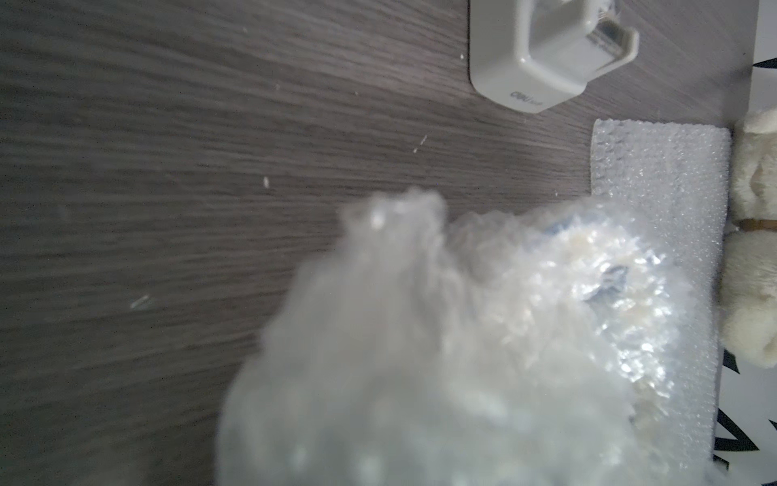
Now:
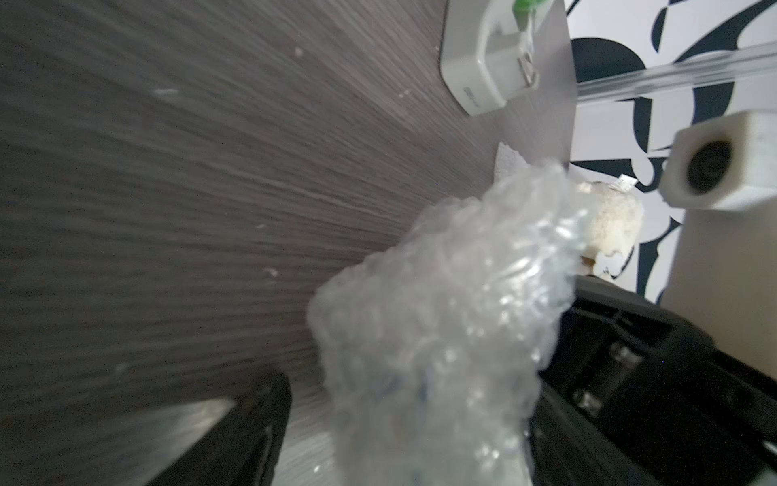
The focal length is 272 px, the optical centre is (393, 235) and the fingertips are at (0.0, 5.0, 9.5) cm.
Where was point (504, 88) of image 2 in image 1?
[576, 72]
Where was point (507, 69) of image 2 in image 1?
[573, 50]
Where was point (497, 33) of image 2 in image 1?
[545, 8]
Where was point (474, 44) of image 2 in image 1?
[512, 41]
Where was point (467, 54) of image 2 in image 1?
[503, 56]
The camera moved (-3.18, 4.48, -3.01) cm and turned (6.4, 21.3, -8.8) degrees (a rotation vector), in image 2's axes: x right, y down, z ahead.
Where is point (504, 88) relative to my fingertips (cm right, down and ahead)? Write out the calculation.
In image 1: (576, 72)
Lens distortion: small
Corrected for the turn = (576, 72) rotated by (-6.4, -21.3, 8.8) degrees = (464, 149)
Parallax in y = 149 - 88 = 61 px
Pixels from centre = 149 - 235 = -86 px
Depth = (focal length · move down - pixels from centre · move ahead) / parallax = (272 · 4.48 - (-86) · (-3.01)) / 61 = (1218.56 - 258.86) / 61 = 959.7 / 61 = 15.7 cm
Right of the camera ≈ 6.5 cm
Down from the camera ≈ -7.9 cm
Offset = (right, down, depth) - fingertips = (6.5, -7.9, 15.7) - (0.0, 5.0, 9.5) = (6.5, -12.9, 6.2) cm
Is that point where the fingertips would close? no
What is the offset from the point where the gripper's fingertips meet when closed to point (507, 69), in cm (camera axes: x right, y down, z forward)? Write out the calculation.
In image 1: (573, 50)
Lens distortion: small
Corrected for the turn = (573, 50) rotated by (-6.4, -21.3, 8.8) degrees = (464, 132)
Parallax in y = 132 - 69 = 63 px
Pixels from centre = 132 - 235 = -103 px
Depth = (focal length · move down - pixels from centre · move ahead) / parallax = (272 · 4.48 - (-103) · (-3.01)) / 63 = (1218.56 - 310.03) / 63 = 908.53 / 63 = 14.4 cm
Right of the camera ≈ 6.0 cm
Down from the camera ≈ -8.2 cm
Offset = (right, down, depth) - fingertips = (6.0, -8.2, 14.4) - (0.0, 5.0, 9.5) = (6.0, -13.2, 4.9) cm
Is that point where the fingertips would close? no
